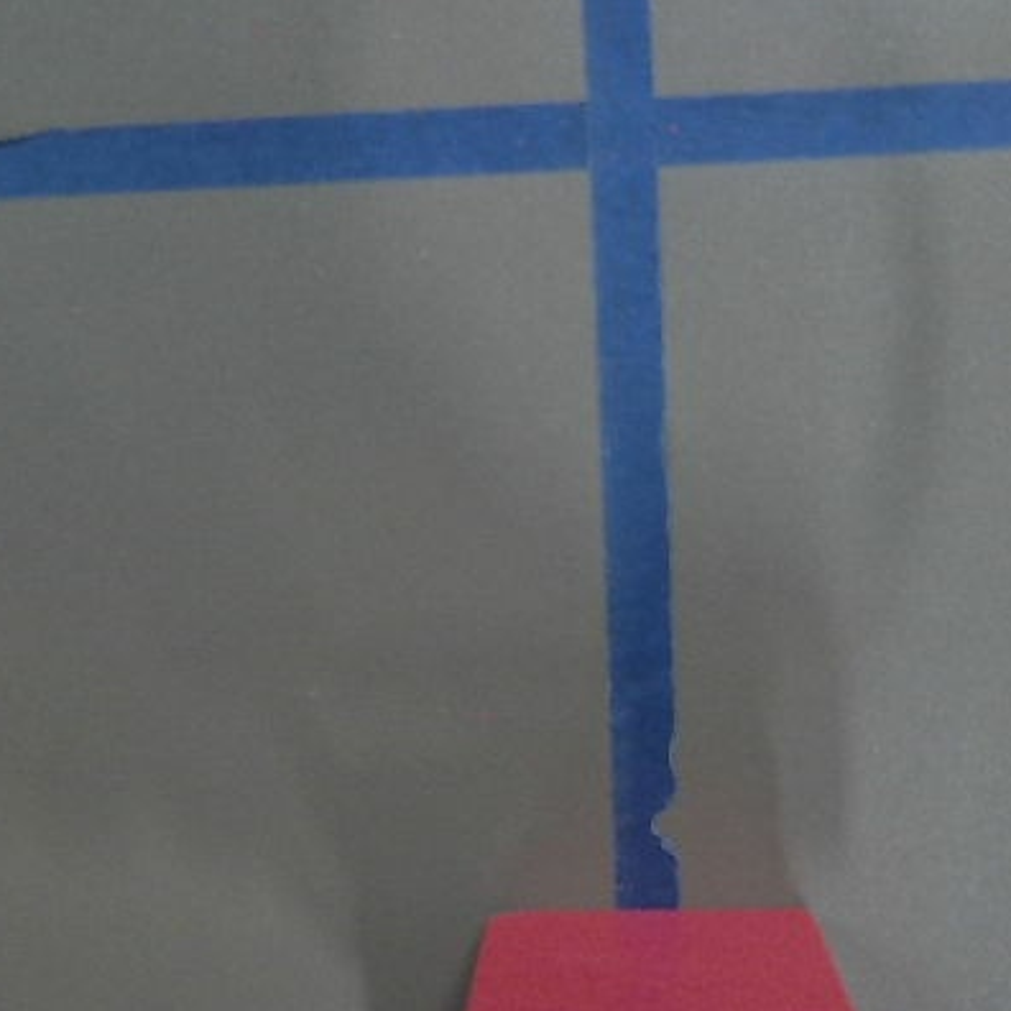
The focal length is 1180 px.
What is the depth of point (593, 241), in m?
0.178
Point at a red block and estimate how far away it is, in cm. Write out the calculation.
Location: (583, 991)
Edge pixels: (471, 994), (843, 994)
Apparent size = 843 - 471 = 372 px
Real size ≈ 4.8 cm
Distance = focal length * real size / apparent size = 1180 * 4.8 / 372 = 15.2 cm
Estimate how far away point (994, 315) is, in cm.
17.6
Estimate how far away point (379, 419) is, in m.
0.181
